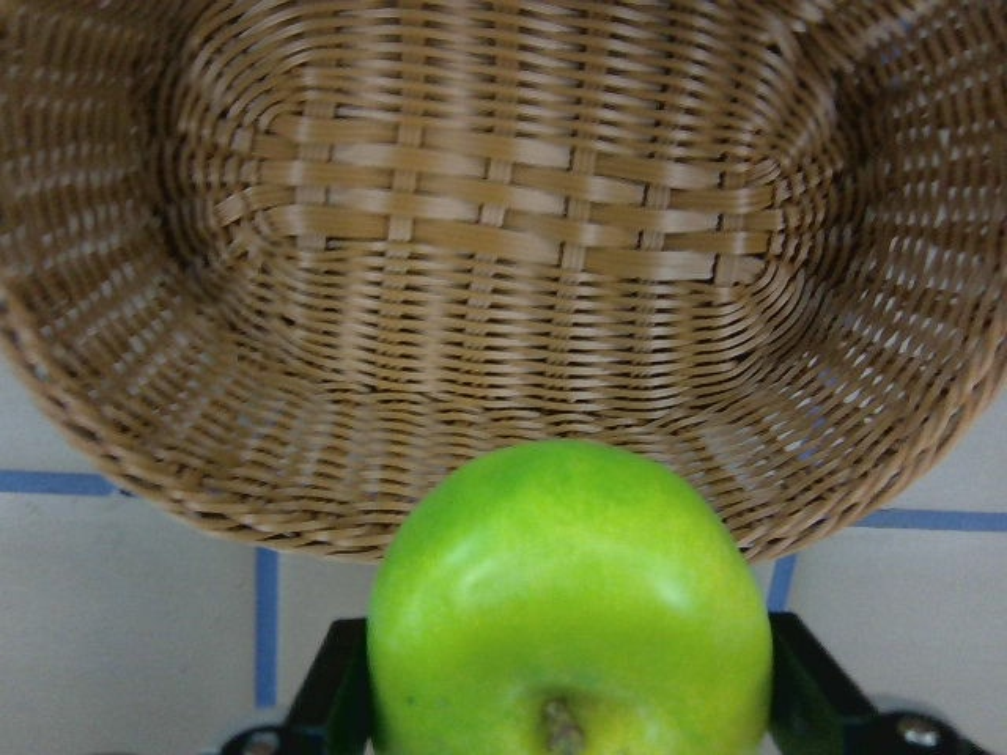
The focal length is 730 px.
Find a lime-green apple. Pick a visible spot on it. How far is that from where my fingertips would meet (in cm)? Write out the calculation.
Where the fingertips would meet: at (560, 640), depth ≈ 16.0 cm
Lime-green apple: at (568, 606), depth ≈ 12.9 cm
Ahead = object depth - fingertip depth = 12.9 - 16.0 = -3.1 cm
Right of the fingertips ≈ -0.1 cm
Down from the fingertips ≈ -1.7 cm
Straight-line distance = √(ahead² + right² + down²) = √((-3.1)² + (-0.1)² + (-1.7)²) = 3.5 cm
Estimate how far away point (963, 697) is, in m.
0.393
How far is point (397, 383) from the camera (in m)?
0.294
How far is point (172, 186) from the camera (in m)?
0.266
